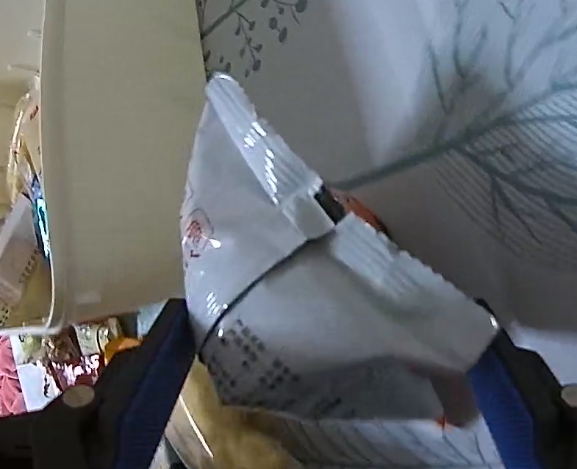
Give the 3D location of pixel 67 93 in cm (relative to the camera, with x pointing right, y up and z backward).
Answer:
(-7.5, 4.4, -13.1)

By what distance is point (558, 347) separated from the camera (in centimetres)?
10.9

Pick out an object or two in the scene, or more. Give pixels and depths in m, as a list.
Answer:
- white printed snack packet [324, 290]: 0.091 m

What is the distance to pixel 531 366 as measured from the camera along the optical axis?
0.083 metres

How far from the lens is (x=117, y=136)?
14.7 centimetres

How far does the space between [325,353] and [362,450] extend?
88 millimetres

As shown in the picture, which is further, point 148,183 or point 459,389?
point 148,183

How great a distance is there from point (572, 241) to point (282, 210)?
0.261 feet

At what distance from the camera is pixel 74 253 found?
12.3cm

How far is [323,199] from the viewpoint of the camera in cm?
9.4

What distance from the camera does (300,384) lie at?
97 millimetres

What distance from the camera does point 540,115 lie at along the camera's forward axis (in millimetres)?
108

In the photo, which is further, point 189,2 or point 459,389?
point 189,2

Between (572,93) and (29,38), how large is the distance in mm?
379

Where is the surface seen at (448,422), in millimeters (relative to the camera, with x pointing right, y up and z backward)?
(51, -63, -132)

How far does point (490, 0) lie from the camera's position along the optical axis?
0.113 metres

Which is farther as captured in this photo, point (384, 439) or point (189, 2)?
point (189, 2)

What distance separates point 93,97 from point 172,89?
0.042 metres
